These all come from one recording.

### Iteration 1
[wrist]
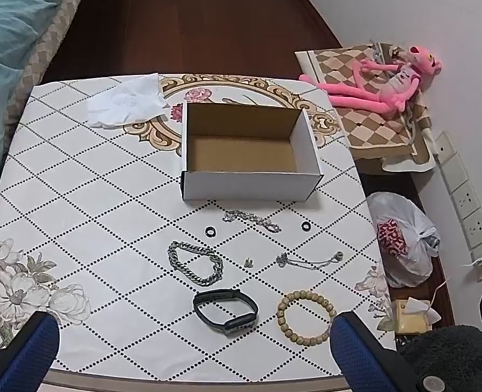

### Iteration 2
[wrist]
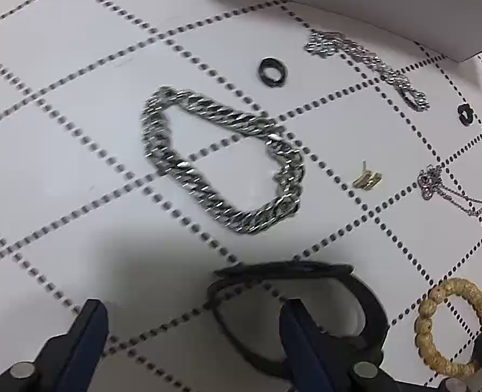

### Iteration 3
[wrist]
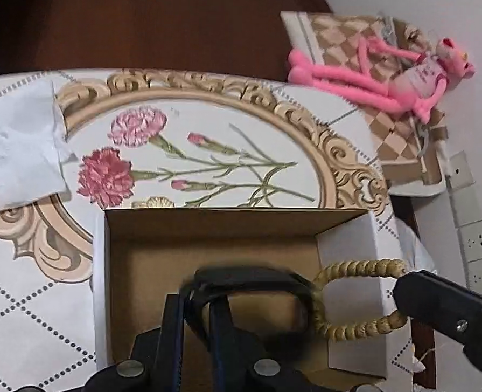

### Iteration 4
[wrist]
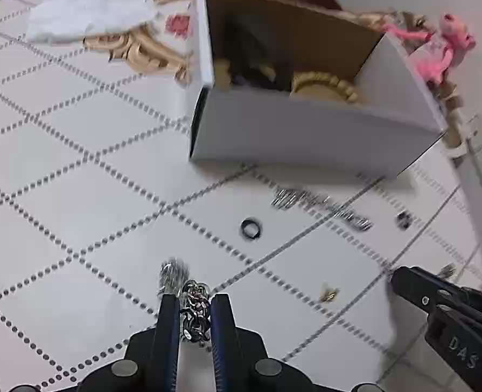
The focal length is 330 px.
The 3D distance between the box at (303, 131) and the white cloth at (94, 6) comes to 243 mm.
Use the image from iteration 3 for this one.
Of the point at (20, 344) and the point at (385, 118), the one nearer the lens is the point at (20, 344).
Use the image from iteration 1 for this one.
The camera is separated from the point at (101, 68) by 1179 mm.
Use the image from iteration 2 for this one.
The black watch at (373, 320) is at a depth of 132 mm.
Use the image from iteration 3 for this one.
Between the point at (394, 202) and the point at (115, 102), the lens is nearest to the point at (115, 102).
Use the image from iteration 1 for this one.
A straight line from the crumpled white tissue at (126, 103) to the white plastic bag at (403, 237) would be 723 mm long.
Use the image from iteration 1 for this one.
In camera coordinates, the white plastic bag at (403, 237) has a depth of 789 mm.
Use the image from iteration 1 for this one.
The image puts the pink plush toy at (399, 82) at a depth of 899 mm.
